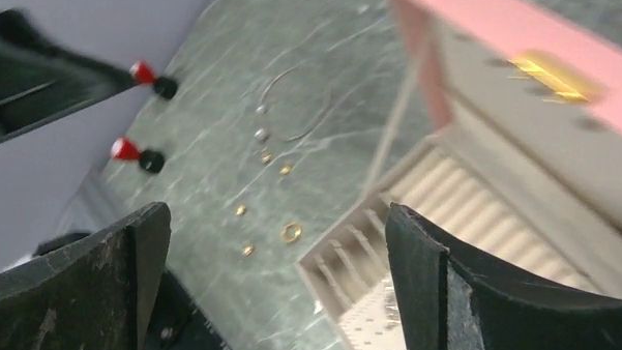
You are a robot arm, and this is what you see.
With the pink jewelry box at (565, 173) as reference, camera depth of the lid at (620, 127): closer.
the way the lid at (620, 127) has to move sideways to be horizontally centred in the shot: left.
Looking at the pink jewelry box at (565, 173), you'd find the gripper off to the left in this shot.
